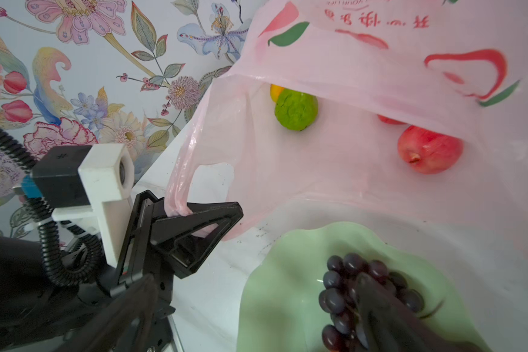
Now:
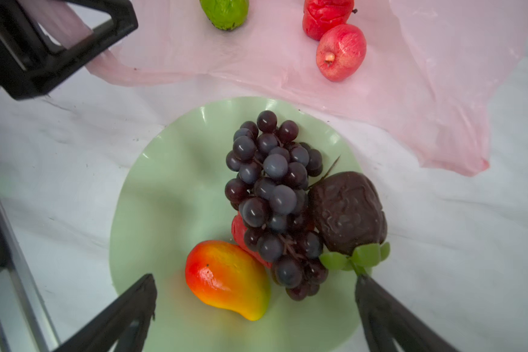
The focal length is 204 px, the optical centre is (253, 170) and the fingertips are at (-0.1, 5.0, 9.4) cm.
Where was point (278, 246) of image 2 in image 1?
out of view
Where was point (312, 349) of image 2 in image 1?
out of view
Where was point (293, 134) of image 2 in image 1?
[383, 276]
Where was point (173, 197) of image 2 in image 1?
[276, 311]
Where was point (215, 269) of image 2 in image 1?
out of view
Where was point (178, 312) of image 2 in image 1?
out of view
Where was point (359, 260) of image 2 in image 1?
out of view
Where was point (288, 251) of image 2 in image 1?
out of view
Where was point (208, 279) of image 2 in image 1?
out of view
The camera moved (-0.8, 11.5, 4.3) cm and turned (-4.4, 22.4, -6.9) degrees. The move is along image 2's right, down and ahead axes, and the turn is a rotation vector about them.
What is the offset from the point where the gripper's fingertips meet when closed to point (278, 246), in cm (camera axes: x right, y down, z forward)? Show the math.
Match in image 1: out of view, so can't triangulate
Estimated depth ~ 13.9 cm
Right of the camera ~ 1.7 cm
Down from the camera ~ 4.9 cm
Offset = (right, down, depth) - fingertips = (1.7, 4.9, 13.9) - (-0.1, 5.0, 9.4) = (1.8, -0.1, 4.5) cm
Would the fingertips close on that exact spot? no
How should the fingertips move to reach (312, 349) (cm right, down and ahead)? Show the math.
Match in image 1: out of view, so can't triangulate
Estimated depth ~ 14.4 cm
Right of the camera ~ 4.2 cm
Down from the camera ~ 11.9 cm
Offset = (right, down, depth) - fingertips = (4.2, 11.9, 14.4) - (-0.1, 5.0, 9.4) = (4.3, 6.9, 5.0) cm
Would the fingertips close on that exact spot? no
